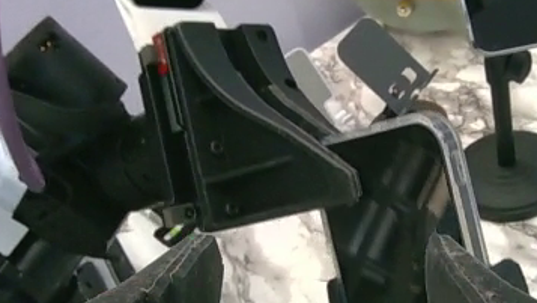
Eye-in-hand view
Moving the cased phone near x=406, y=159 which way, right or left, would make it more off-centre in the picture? right
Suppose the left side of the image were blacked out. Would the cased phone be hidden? no
